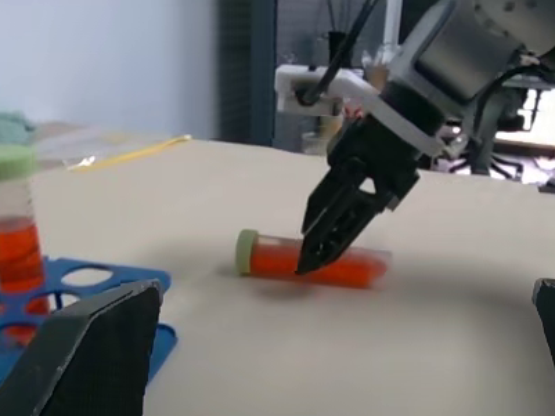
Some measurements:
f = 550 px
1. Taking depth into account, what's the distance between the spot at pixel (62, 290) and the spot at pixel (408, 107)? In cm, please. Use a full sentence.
In the real scene, the spot at pixel (62, 290) and the spot at pixel (408, 107) are separated by 24 cm, point to point.
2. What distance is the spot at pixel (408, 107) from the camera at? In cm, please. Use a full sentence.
In camera coordinates, the spot at pixel (408, 107) has a depth of 35 cm.
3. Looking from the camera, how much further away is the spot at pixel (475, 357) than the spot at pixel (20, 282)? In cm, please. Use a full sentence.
Along the optical axis, the spot at pixel (475, 357) lies beyond the spot at pixel (20, 282) by 5 cm.
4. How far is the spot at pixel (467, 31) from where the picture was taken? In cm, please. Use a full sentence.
From the lens, the spot at pixel (467, 31) is about 33 cm away.
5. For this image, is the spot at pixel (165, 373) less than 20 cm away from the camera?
Nope
